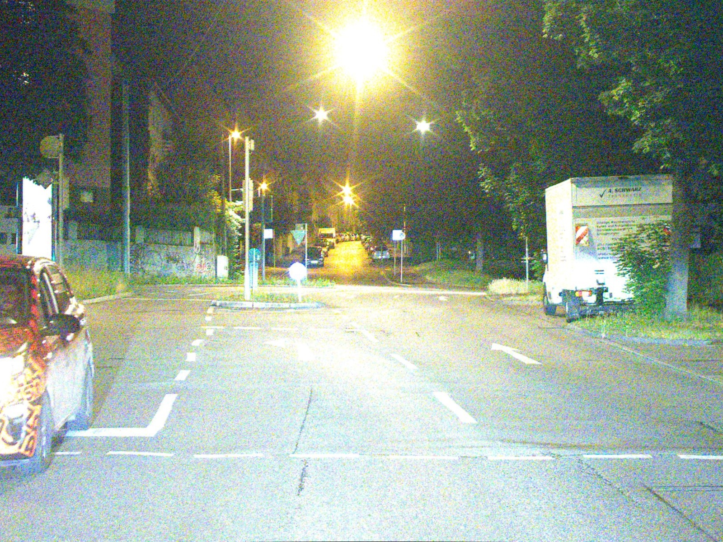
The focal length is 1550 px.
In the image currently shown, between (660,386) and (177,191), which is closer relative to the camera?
(660,386)

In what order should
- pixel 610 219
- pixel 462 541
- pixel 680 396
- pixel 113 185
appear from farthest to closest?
pixel 113 185, pixel 610 219, pixel 680 396, pixel 462 541

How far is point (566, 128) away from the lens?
42.4 meters

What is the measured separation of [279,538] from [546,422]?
620 cm

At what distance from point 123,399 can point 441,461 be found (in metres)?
5.36

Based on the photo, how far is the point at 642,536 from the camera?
8398mm

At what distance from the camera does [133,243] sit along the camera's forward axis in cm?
6905

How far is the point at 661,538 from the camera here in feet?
27.7

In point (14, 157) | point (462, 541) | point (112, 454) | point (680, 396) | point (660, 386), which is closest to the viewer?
point (462, 541)

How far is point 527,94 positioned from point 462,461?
3253 cm

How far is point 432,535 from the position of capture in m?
8.50

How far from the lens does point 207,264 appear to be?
7283 cm

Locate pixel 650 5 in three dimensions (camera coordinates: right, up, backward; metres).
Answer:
(4.86, 4.43, -25.99)

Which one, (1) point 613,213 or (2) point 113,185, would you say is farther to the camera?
(2) point 113,185

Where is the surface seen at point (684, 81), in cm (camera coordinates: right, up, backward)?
(579, 338, -2772)

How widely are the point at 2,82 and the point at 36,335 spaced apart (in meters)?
39.2

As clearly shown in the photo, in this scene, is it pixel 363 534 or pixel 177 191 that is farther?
pixel 177 191

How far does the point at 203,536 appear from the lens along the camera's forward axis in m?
8.30

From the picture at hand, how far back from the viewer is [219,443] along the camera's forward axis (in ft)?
40.5

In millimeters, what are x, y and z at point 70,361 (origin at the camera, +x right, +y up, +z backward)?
(-2082, -645, -11092)

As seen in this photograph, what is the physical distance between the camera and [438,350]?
23.9 meters

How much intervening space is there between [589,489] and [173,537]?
3.02 metres

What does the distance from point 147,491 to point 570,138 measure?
39078mm
